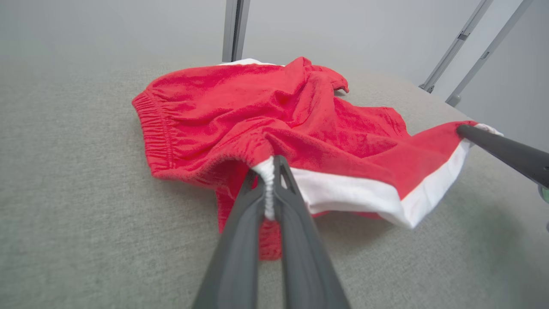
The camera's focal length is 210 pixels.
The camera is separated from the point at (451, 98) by 1220 mm.
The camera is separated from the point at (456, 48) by 1123 mm.
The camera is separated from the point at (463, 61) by 1141 mm.
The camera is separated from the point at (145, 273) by 114 mm.
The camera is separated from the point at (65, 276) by 103 mm.
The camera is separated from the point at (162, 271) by 116 mm.
